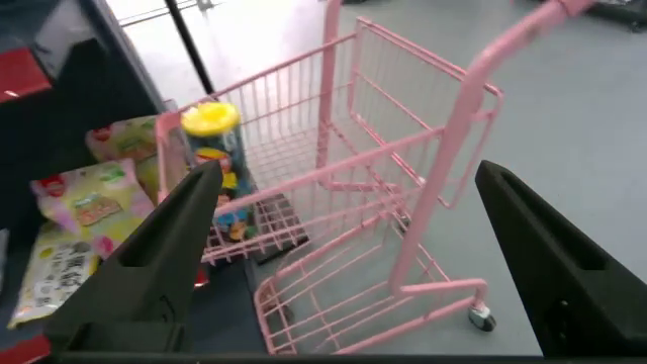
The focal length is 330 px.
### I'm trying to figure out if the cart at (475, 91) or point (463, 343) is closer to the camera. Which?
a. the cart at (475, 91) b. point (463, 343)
a.

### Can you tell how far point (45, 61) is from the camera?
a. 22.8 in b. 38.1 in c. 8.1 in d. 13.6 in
d.

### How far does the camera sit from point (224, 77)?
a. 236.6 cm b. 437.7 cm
a.

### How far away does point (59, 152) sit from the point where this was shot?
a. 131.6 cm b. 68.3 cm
b.

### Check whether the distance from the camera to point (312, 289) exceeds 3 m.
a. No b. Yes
a.

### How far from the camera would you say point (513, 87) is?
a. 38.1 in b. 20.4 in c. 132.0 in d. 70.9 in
d.

